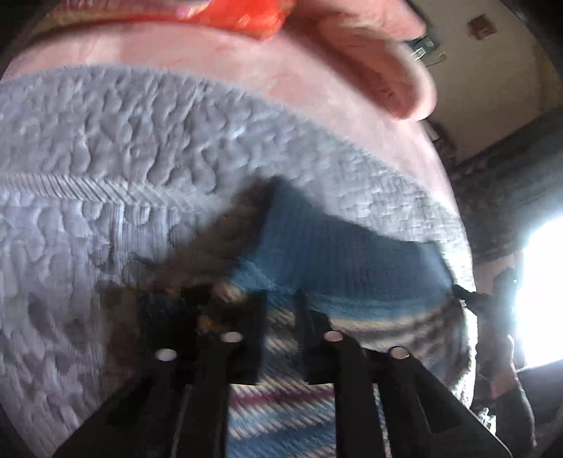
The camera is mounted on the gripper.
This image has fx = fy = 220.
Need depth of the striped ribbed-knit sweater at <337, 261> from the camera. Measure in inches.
Approx. 7.1 inches
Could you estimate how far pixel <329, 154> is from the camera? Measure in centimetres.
Approx. 24.0 centimetres
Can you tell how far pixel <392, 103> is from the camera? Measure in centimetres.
Approx. 43.7 centimetres
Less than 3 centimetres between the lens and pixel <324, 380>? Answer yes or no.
No
